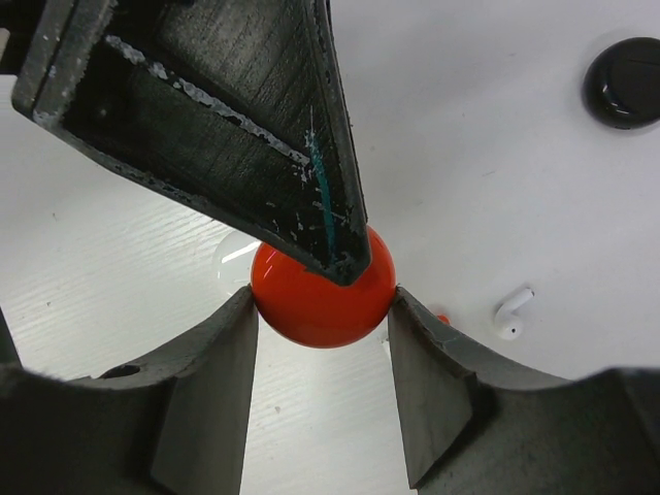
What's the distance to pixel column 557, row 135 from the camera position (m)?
0.236 m.

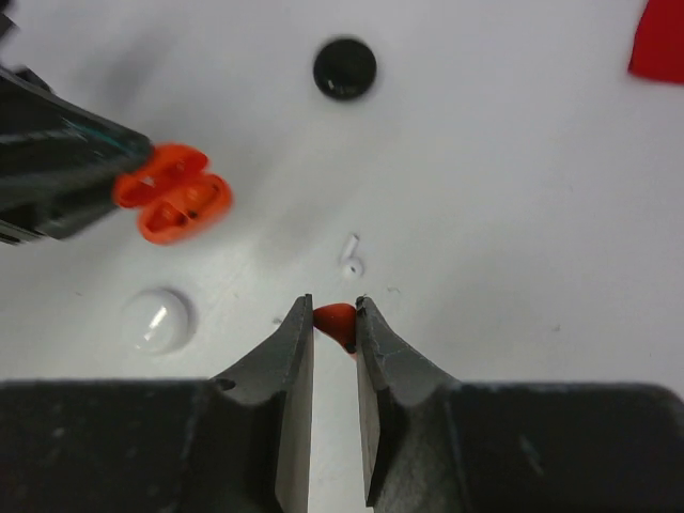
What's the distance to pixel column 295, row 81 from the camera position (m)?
0.328 m.

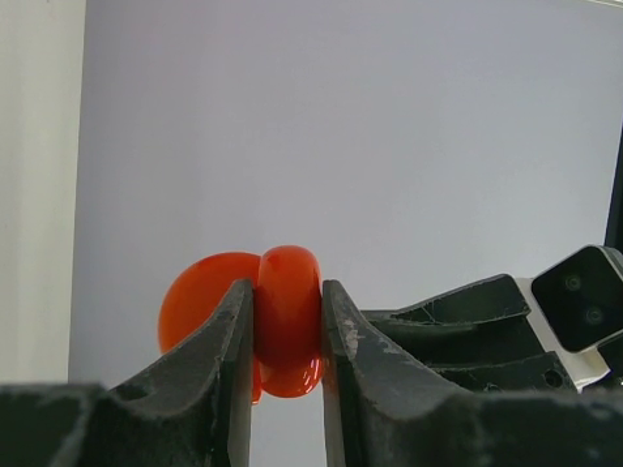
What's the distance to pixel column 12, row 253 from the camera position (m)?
0.410 m.

